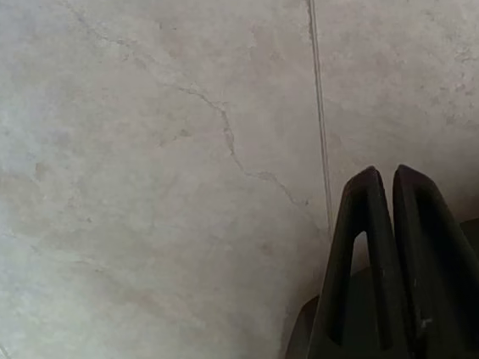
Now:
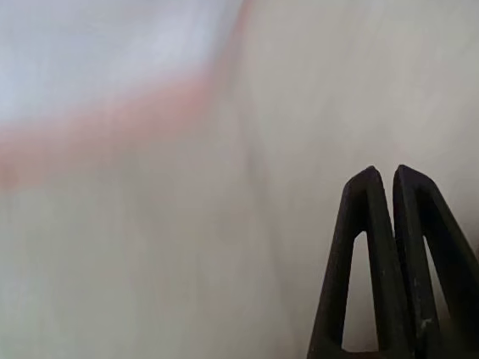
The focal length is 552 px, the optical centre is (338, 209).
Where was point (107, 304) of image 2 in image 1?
[112, 145]
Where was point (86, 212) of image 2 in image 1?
[89, 28]
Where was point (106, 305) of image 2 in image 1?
[111, 146]
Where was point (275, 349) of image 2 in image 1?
[300, 220]
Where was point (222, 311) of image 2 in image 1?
[245, 170]
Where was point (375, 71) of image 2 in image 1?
out of view
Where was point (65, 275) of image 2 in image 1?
[64, 105]
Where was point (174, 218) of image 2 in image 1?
[197, 49]
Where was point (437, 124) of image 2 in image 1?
out of view
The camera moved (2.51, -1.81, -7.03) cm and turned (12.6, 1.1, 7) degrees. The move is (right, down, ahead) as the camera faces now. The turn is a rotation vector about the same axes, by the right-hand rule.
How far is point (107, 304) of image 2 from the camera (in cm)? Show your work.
Match in image 1: (112, 145)
Lens distortion: small
Corrected for the turn = (112, 145) rotated by (-12.6, -1.1, -7) degrees = (100, 296)
Shift in y = 296 - 304 = -8 px, too small to triangulate
Depth ≈ 44.4 cm
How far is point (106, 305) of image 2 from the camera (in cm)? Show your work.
Match in image 1: (111, 146)
Lens distortion: small
Corrected for the turn = (111, 146) rotated by (-12.6, -1.1, -7) degrees = (99, 297)
Shift in y = 297 - 305 = -8 px, too small to triangulate
Depth ≈ 44.4 cm
